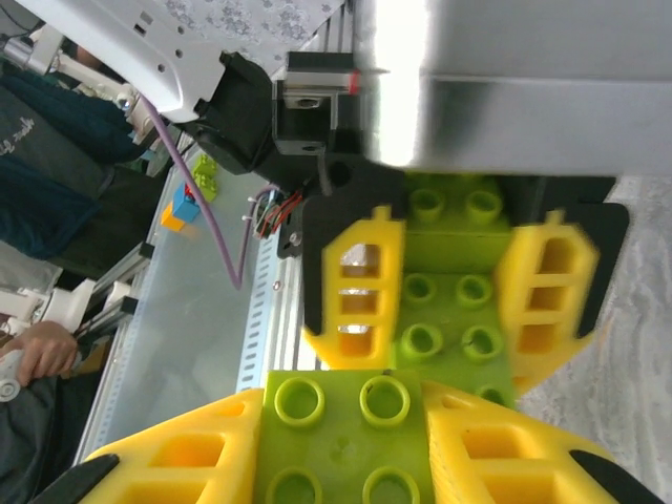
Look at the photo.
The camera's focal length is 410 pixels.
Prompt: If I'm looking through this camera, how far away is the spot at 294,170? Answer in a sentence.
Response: The distance between the lens and the spot at 294,170 is 41.7cm.

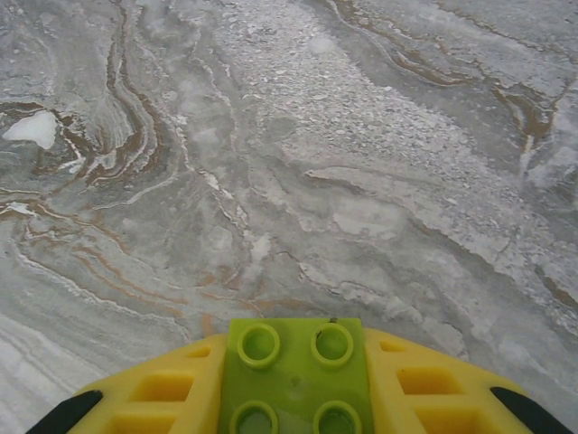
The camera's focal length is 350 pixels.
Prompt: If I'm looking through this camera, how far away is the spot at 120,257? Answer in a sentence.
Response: The distance between the lens and the spot at 120,257 is 11.2cm.

